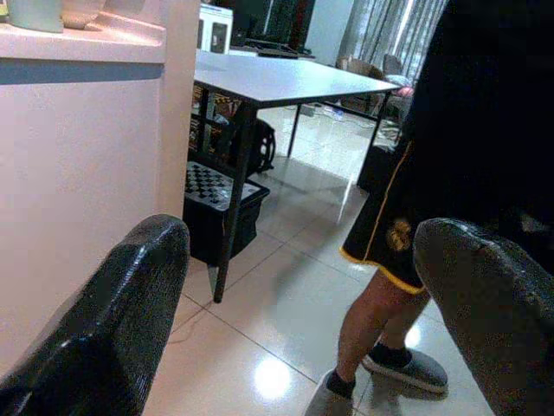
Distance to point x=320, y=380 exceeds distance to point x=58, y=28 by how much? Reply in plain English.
Roughly 341 millimetres.
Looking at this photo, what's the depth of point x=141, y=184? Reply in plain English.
Roughly 849 millimetres from the viewpoint.
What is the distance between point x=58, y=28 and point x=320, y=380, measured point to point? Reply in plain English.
980 millimetres
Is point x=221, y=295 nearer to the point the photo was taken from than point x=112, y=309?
no
